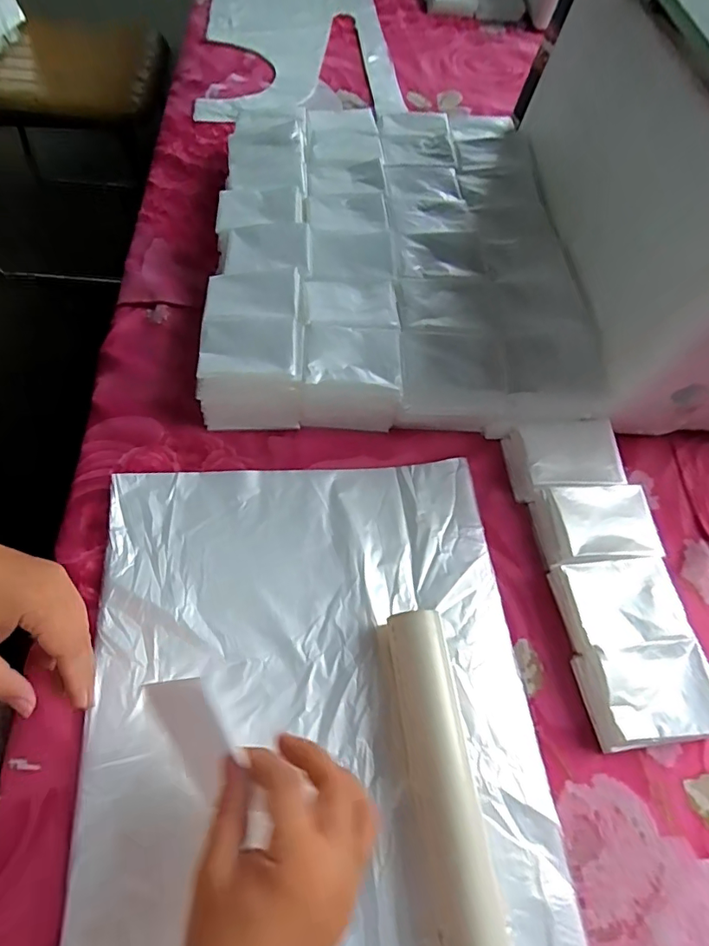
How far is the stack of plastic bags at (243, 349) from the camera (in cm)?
48.7
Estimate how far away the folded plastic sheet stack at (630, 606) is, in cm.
39.6
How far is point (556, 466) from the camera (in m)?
0.45
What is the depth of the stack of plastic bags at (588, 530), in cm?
42.6
